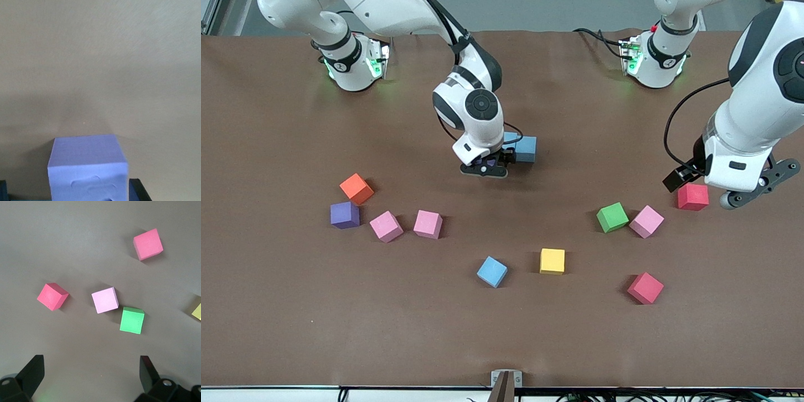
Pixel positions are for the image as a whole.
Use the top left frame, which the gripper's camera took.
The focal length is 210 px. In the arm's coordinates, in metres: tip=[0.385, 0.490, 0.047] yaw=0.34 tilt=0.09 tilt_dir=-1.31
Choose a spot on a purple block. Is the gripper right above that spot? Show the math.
Purple block: at (89, 182)
Going straight down, the gripper lands at: (68, 183)
Error right in the image ~ 0.017 m
Error up in the image ~ 0.008 m
Image right, in the arm's axes = (cos(yaw), sin(yaw)) = (cos(0.34), sin(0.34)) = (0.943, 0.333)
Image up, in the arm's axes = (-sin(yaw), cos(yaw)) = (-0.333, 0.943)
Move = error right * image right + error up * image up = 0.017 * (0.943, 0.333) + 0.008 * (-0.333, 0.943) = (0.013, 0.013) m
Goal = tip + move = (0.385, 0.490) + (0.013, 0.013) = (0.398, 0.503) m
Distance to move = sqrt(0.013**2 + 0.013**2) = 0.018 m
Lined up (within 0.02 m)? 0.018 < 0.02, so yes
